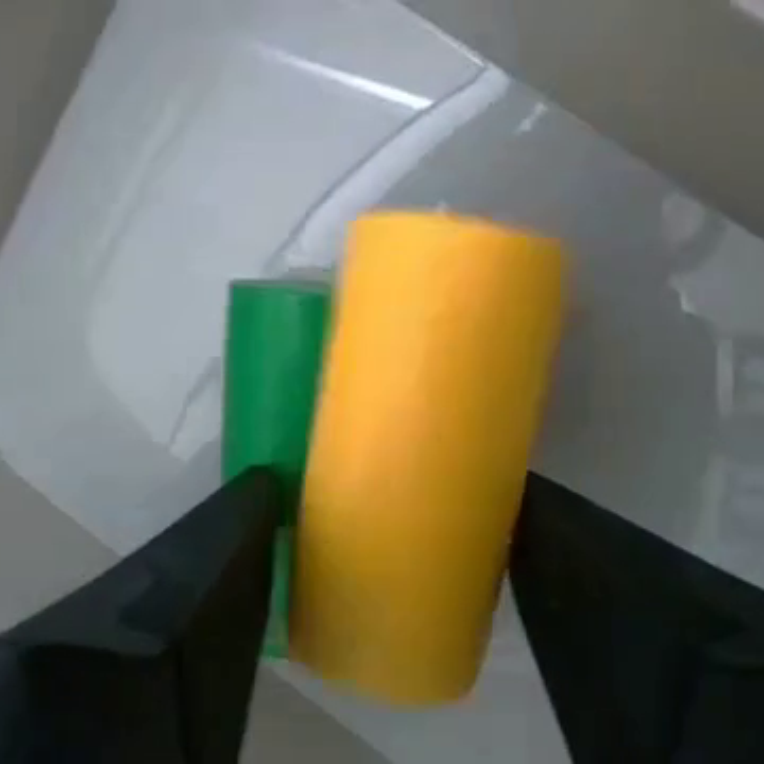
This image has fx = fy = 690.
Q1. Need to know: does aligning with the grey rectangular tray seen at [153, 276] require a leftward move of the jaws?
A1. yep

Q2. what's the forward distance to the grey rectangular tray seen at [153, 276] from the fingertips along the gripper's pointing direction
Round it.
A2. 4 centimeters

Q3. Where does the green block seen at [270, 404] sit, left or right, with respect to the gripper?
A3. left

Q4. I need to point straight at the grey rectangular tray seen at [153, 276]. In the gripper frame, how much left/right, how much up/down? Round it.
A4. 4 centimeters to the left and 3 centimeters up

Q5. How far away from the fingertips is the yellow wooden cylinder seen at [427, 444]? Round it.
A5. 3 centimeters

